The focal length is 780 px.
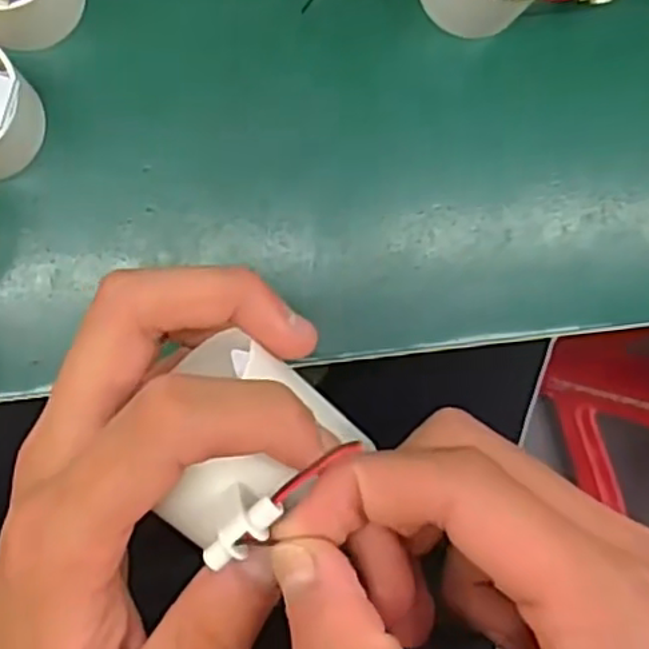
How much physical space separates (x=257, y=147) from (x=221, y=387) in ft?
0.664

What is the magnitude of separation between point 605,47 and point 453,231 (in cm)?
12.3

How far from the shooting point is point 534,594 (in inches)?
6.68

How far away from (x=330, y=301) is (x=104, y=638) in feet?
0.649

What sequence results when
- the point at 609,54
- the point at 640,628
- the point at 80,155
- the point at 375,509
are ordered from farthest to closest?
1. the point at 609,54
2. the point at 80,155
3. the point at 375,509
4. the point at 640,628

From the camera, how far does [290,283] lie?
0.366 metres

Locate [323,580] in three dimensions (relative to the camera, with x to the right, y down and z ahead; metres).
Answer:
(0.000, 0.057, 0.181)

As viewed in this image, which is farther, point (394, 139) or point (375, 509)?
point (394, 139)

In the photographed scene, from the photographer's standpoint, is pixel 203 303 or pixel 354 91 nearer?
pixel 203 303

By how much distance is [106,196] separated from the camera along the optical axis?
35.3 centimetres

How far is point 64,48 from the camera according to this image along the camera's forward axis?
0.347 meters

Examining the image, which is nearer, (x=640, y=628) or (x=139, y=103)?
(x=640, y=628)

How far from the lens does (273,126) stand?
1.193 feet

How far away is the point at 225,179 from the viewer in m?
0.360

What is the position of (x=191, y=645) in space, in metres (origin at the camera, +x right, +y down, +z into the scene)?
(-0.032, 0.076, 0.193)

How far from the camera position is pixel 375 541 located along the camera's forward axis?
7.77 inches

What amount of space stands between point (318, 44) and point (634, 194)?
0.563 feet

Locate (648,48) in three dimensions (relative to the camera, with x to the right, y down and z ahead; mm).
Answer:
(165, -141, 392)

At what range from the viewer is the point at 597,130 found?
383 millimetres

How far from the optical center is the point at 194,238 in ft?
1.169

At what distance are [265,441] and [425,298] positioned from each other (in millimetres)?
199

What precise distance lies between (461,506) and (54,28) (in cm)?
28.3

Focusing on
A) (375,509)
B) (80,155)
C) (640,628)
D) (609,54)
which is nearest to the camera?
(640,628)
